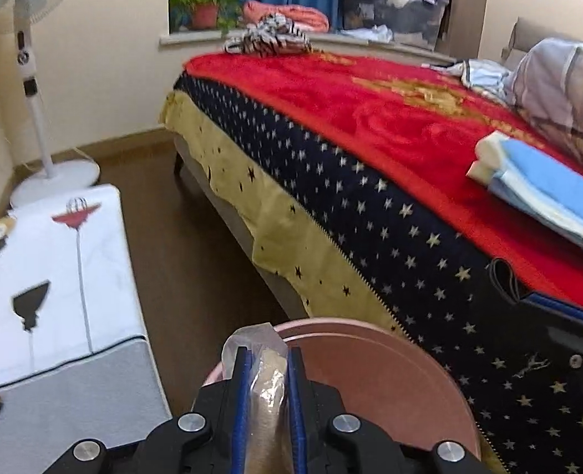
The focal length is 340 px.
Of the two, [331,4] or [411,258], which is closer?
[411,258]

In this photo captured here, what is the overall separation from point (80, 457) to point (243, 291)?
2.615 feet

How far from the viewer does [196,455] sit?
65 millimetres

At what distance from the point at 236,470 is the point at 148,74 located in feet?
5.08

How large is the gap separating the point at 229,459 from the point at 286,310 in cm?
49.9

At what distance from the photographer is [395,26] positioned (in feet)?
5.92

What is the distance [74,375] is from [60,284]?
124 mm

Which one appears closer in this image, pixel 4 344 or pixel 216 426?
pixel 216 426

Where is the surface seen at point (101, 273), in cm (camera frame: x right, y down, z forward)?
(-20.6, 3.7, 33.0)

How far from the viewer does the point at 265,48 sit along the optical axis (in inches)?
31.40

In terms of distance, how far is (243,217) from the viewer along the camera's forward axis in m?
0.64

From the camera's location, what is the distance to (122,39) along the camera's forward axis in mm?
1111

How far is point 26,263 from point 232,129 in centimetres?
41.8

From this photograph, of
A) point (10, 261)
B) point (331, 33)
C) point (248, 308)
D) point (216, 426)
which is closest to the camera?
point (216, 426)

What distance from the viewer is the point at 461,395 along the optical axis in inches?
10.22

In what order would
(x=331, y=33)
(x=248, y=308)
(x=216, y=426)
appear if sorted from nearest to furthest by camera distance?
(x=216, y=426), (x=248, y=308), (x=331, y=33)

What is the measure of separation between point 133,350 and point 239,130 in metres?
0.43

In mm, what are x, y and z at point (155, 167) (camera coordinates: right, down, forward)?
(-551, -293, 1306)

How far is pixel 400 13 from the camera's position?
1.74 meters

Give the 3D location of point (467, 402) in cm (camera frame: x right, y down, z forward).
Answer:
(16.5, 14.6, 25.6)

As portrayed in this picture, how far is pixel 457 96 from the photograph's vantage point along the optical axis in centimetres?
69.5

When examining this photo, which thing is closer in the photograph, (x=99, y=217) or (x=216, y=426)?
(x=216, y=426)

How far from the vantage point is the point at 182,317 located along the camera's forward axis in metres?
0.75
